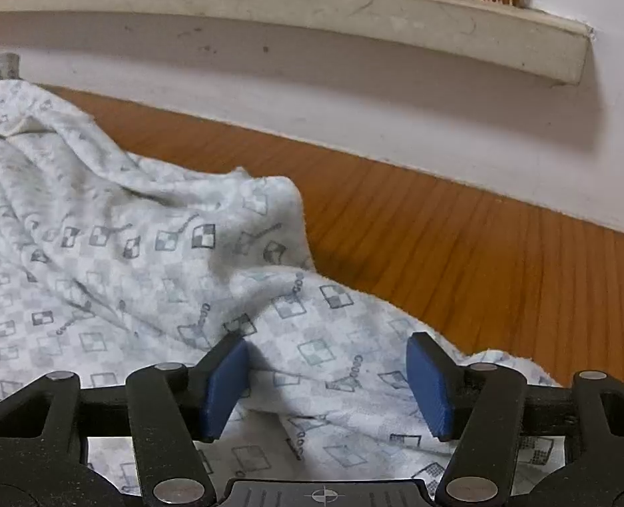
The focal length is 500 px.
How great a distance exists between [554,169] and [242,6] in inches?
8.17

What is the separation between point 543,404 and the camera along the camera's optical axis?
0.273 feet

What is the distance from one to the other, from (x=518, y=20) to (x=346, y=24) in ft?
0.294

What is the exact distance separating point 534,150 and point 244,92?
7.82 inches

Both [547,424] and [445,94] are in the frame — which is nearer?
[547,424]

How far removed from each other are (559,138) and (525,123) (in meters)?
0.022

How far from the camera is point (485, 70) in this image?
0.848 ft

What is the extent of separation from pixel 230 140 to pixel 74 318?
0.622 feet

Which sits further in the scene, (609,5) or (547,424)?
(609,5)

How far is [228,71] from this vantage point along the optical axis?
1.097 ft

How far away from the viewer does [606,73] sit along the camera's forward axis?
226 millimetres

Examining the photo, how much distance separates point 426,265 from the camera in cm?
23.7

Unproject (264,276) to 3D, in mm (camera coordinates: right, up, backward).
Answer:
(-14, -7, -146)

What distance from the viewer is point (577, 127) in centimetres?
25.0

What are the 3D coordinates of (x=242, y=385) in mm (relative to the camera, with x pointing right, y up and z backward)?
(-18, -34, -125)

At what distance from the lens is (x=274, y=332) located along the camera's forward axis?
0.140m

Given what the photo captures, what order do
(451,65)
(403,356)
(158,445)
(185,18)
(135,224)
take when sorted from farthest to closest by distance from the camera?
(185,18) > (451,65) > (135,224) > (403,356) > (158,445)

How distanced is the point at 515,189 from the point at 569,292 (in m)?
0.087

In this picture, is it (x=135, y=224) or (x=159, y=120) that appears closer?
(x=135, y=224)

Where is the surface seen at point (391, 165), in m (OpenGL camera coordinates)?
(0.051, 0.056, -0.314)

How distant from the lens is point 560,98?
0.246 m

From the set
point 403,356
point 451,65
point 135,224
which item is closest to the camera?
point 403,356

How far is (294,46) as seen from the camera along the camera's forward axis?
11.94 inches
